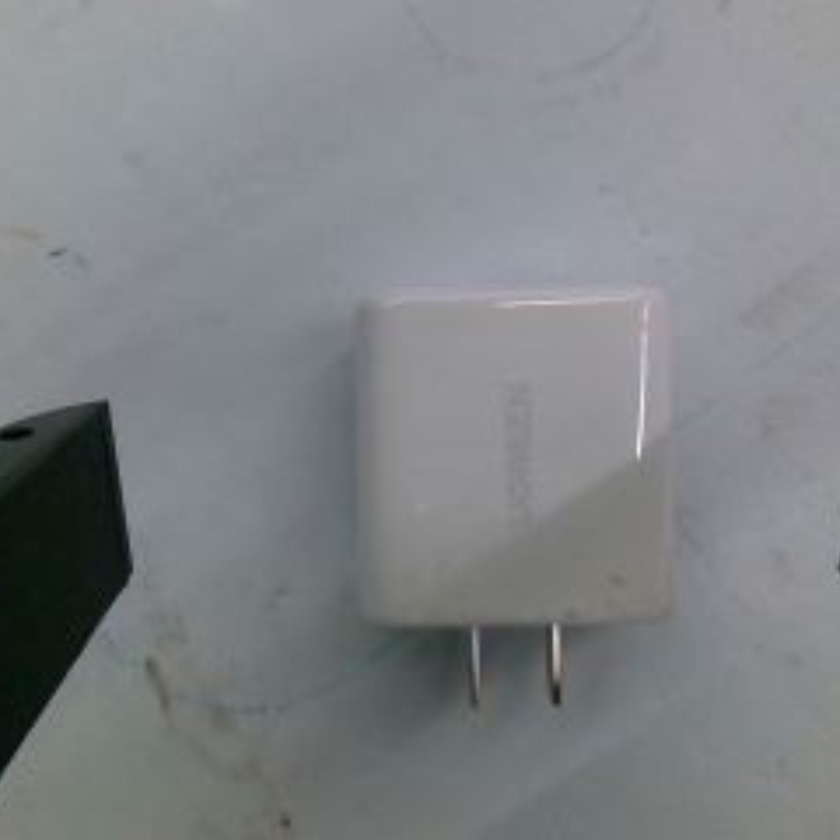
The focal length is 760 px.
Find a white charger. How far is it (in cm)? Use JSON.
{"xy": [512, 383], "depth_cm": 11.1}
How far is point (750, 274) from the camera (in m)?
0.138
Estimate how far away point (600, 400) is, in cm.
11.1
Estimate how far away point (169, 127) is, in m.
0.141
